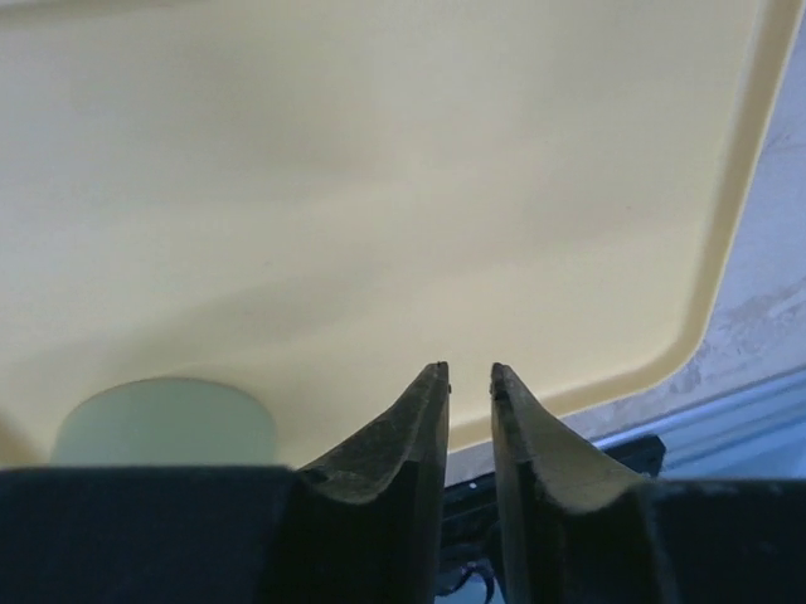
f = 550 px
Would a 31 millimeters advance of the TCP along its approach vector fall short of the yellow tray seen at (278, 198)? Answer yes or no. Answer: yes
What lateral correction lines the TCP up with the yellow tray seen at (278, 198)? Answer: 62 millimeters left
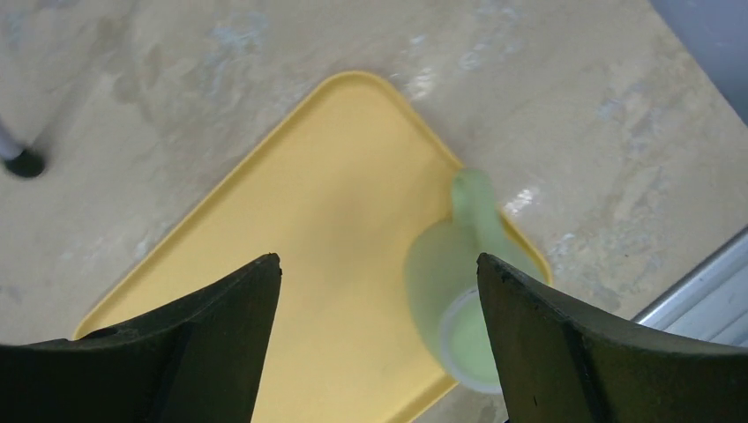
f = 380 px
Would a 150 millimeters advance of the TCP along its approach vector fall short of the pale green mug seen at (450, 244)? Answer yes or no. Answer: no
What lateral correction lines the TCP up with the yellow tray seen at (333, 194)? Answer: 31 millimeters left
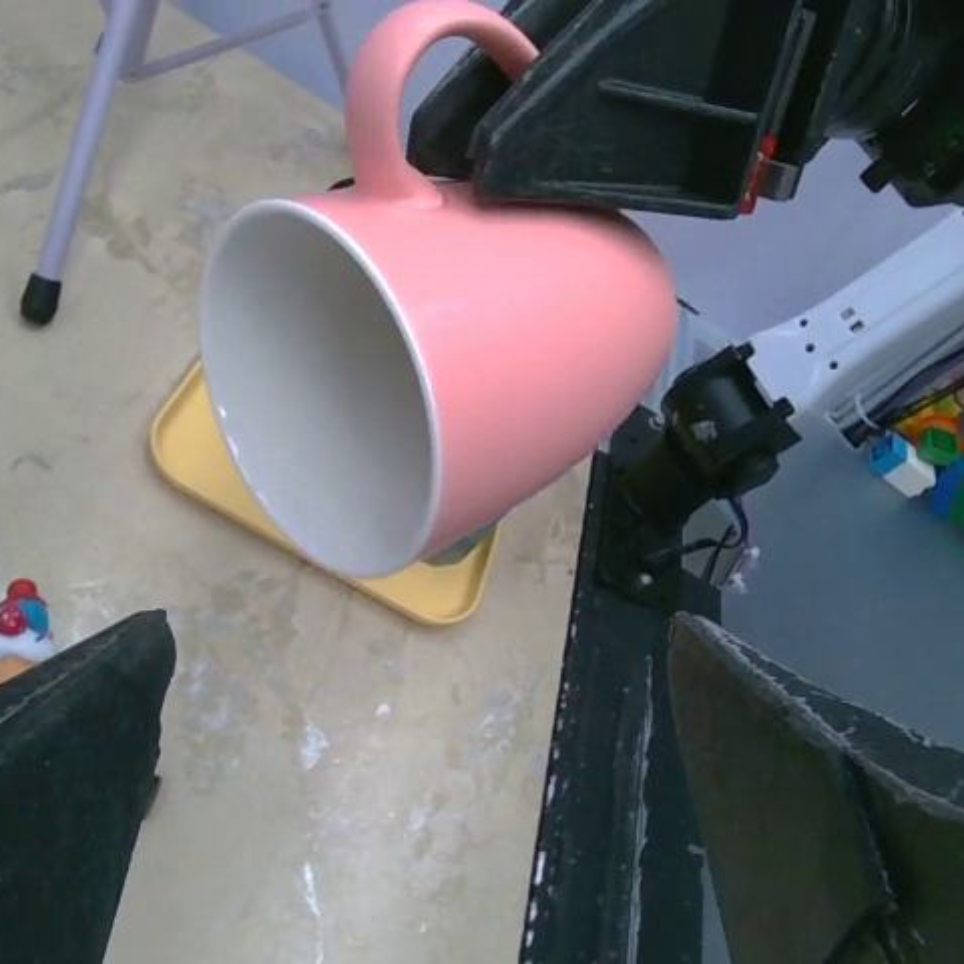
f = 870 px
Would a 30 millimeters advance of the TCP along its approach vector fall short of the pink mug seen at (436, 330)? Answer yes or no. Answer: yes
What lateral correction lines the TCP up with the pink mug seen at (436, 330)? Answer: 3 millimeters right
